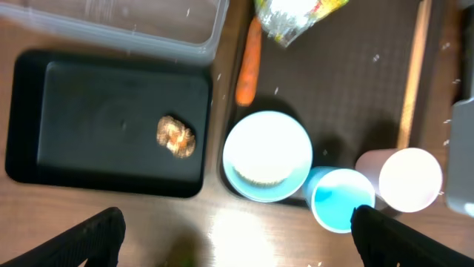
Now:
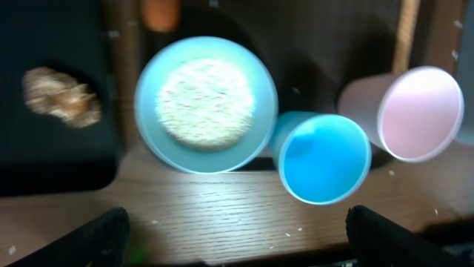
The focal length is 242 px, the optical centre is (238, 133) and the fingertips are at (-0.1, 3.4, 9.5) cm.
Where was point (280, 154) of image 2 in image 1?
[312, 193]
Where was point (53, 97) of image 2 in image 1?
[171, 135]
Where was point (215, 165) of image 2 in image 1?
[264, 196]
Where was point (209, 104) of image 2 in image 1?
[266, 155]
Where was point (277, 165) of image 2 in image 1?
[309, 199]
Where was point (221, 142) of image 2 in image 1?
[268, 182]
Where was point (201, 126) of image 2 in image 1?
[257, 169]
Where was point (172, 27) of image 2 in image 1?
[250, 103]
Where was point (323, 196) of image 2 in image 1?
[341, 227]
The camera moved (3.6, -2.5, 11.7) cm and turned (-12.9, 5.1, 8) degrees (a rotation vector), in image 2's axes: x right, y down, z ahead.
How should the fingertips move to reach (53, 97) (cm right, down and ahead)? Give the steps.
Match in image 1: (171, 135)
Lens distortion: small
With the camera's turn undone = (171, 135) rotated by (12.9, -5.1, -8) degrees = (143, 91)
Shift in x = 143 − 53 = 90 px
Pixels from centre = 143 − 238 = -95 px
Depth = (focal length × move right − pixels from centre × move ahead) ÷ shift = (242 × 3.6 − (-95) × 11.7) ÷ 90 = (871.2 − (-1111.5)) ÷ 90 = 1982.7 ÷ 90 = 22.0 cm
Right of the camera ≈ -17.1 cm
Down from the camera ≈ -3.4 cm
Offset = (right, down, depth) − fingertips = (-17.1, -3.4, 22.0) − (-0.1, 3.4, 9.5) = (-17.0, -6.8, 12.5) cm
Between the fingers? no
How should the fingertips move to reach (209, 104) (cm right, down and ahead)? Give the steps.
Match in image 1: (266, 155)
Lens distortion: small
With the camera's turn undone = (266, 155) rotated by (12.9, -5.1, -8) degrees = (243, 98)
Shift in x = 243 − 209 = 34 px
Pixels from centre = 243 − 238 = 5 px
Depth = (focal length × move right − pixels from centre × move ahead) ÷ shift = (242 × 3.6 − 5 × 11.7) ÷ 34 = (871.2 − 58.5) ÷ 34 = 812.7 ÷ 34 = 23.9 cm
Right of the camera = (x − centre x) × depth ÷ focal length = (209 − 238) × 23.9 ÷ 242 = -2.9 cm
Down from the camera = (y − centre y) × depth ÷ focal length = (104 − 133) × 23.9 ÷ 242 = -2.9 cm
Offset = (right, down, depth) − fingertips = (-2.9, -2.9, 23.9) − (-0.1, 3.4, 9.5) = (-2.8, -6.3, 14.4) cm
Between the fingers? no
